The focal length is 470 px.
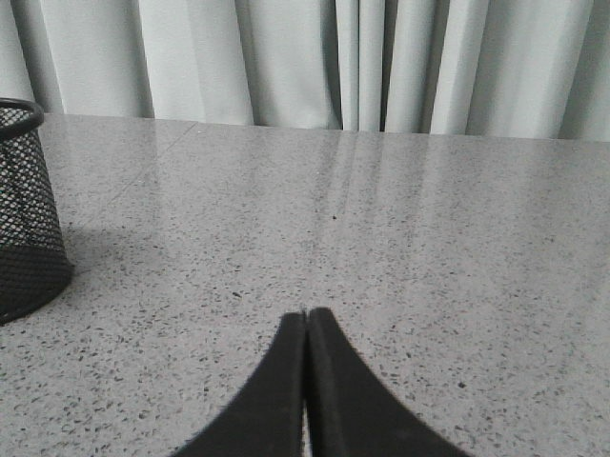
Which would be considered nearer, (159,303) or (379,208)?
(159,303)

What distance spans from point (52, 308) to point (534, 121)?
0.575 meters

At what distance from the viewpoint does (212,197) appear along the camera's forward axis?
0.389 metres

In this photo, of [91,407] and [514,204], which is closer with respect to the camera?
[91,407]

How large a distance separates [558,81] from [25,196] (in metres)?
0.580

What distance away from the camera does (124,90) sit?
609 millimetres

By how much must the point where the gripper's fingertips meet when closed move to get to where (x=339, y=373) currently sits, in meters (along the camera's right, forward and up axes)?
(0.005, -0.034, 0.004)

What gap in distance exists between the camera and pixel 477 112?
0.609 metres

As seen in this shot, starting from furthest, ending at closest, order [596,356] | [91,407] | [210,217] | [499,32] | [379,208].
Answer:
[499,32] → [379,208] → [210,217] → [596,356] → [91,407]

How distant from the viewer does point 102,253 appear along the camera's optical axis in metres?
0.303

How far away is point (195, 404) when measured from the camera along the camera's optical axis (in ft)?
0.650

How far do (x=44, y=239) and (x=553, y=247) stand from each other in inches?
12.74

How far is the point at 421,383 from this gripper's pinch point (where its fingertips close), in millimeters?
116

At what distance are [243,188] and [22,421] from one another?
25.2 centimetres

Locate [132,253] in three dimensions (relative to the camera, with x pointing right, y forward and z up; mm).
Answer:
(-114, 304, -23)

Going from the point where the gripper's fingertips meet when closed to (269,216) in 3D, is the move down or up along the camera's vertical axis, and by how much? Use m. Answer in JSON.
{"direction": "up", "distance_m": 0.033}

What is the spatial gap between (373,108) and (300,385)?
0.559 m

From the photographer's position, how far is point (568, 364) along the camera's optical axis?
227mm

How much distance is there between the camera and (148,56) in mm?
584

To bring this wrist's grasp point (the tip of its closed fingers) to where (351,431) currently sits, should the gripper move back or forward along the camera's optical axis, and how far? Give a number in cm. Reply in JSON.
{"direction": "back", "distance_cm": 5.2}

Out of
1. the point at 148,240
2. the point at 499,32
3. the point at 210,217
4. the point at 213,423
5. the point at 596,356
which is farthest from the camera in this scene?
the point at 499,32

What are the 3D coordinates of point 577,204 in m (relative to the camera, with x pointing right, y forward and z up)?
(0.227, 0.399, 0.012)

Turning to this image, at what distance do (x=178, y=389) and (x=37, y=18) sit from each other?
573 mm

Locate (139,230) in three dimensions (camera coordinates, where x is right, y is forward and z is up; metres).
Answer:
(-0.120, 0.332, -0.009)

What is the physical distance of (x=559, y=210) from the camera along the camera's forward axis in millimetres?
386

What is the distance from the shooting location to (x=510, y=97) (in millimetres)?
594

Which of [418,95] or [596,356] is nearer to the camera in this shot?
[596,356]
